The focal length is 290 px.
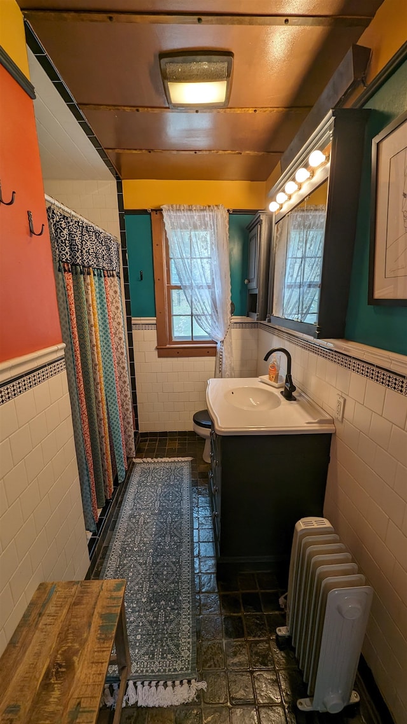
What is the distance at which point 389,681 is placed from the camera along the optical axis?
100cm

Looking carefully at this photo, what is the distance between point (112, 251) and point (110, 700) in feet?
7.70

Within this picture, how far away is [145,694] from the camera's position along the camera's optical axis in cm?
110

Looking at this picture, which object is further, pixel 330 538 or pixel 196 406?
pixel 196 406

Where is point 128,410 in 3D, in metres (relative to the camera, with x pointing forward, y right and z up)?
(2.48, -0.64, -0.41)

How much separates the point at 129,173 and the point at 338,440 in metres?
2.56

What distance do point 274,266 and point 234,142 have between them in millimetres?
856

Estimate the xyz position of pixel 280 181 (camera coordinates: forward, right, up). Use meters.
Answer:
(1.81, 0.47, 1.12)

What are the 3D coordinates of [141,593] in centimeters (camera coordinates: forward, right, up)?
(147, -31, -117)

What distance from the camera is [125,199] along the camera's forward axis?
2.58 metres

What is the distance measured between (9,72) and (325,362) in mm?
1674

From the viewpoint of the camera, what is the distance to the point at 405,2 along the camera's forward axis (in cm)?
92

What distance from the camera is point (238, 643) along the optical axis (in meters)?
1.27

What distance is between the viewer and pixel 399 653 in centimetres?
95

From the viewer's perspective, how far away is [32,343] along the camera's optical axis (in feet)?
3.59

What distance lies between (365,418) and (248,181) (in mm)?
2361

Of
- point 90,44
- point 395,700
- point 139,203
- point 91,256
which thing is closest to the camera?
point 395,700

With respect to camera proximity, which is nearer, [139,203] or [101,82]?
[101,82]

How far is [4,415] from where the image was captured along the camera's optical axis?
0.92 m

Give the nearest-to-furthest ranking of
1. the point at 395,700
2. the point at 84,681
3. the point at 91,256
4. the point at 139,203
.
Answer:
the point at 84,681 → the point at 395,700 → the point at 91,256 → the point at 139,203

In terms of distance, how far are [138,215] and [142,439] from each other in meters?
2.15

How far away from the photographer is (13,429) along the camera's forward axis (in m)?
0.96

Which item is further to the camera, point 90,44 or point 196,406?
point 196,406
